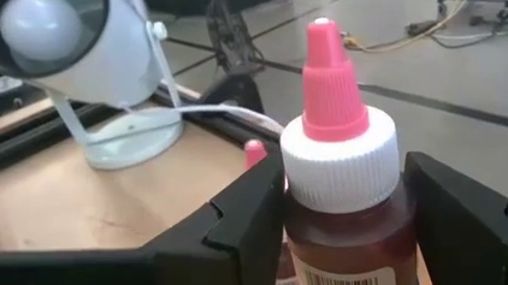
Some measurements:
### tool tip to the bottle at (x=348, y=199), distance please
~2.6cm.

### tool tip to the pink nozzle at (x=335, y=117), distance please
~3.0cm.

